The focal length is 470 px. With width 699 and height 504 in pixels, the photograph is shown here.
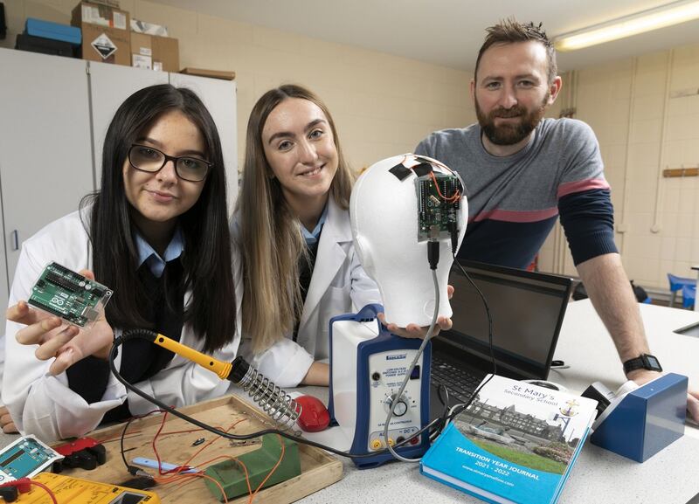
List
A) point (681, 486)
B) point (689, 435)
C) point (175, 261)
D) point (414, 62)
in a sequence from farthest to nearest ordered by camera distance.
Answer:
point (414, 62) > point (175, 261) > point (689, 435) > point (681, 486)

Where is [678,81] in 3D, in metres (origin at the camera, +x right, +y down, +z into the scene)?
(3.14, -1.63, 4.47)

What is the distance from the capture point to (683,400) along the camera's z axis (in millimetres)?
898

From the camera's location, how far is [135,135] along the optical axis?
3.26ft

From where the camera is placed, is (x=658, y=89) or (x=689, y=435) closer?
(x=689, y=435)

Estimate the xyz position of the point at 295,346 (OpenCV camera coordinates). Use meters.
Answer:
(-0.14, 0.24, 1.20)

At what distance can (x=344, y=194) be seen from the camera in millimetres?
1479

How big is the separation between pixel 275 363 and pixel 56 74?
2.48 m

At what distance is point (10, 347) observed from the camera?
89 centimetres

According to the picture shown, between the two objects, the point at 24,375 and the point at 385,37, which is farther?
the point at 385,37

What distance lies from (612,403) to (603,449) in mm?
84

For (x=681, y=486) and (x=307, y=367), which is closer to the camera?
(x=681, y=486)

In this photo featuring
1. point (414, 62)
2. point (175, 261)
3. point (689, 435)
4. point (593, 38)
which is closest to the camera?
point (689, 435)

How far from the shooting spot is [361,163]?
4590 millimetres

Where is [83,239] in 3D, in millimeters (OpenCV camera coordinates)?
(-575, -26, 1011)

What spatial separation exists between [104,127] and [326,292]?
2.18 meters

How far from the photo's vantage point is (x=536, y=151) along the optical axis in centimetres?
155

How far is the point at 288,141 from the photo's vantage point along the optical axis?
1309mm

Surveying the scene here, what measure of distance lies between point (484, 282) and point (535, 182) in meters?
0.57

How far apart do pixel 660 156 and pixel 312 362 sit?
4.84 metres

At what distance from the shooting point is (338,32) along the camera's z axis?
13.3 feet

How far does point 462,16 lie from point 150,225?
11.3 ft

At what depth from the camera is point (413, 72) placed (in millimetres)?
4965
